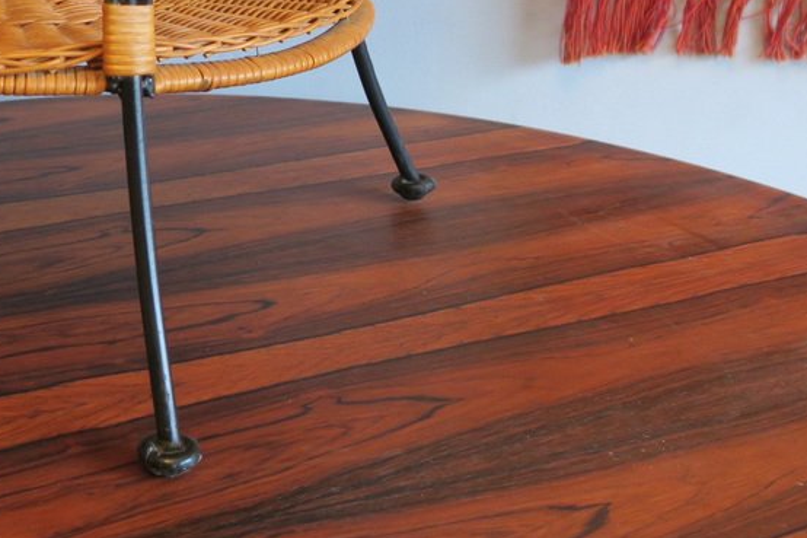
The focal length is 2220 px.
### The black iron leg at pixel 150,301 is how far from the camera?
about 101.2 cm

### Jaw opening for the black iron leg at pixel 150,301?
about 1.1 cm

